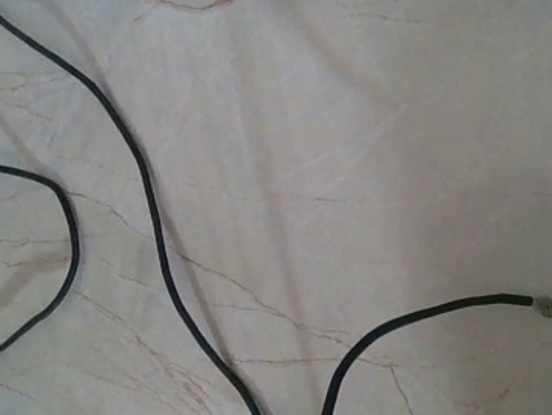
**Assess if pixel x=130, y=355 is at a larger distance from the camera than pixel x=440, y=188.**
Yep

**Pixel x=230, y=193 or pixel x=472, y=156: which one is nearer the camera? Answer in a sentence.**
It's pixel x=472, y=156.

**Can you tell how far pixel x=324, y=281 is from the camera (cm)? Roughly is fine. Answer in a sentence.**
Pixel x=324, y=281 sits about 13 cm away.

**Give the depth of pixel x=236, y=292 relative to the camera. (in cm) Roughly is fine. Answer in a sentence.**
I'd say 14 cm.

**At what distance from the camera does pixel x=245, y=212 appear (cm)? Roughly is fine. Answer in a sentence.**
Its depth is about 14 cm.

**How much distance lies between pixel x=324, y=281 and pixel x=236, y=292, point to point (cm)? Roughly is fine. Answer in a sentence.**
The distance is about 2 cm.

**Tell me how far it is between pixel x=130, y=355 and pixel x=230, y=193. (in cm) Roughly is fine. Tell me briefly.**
Best guess: 5 cm.

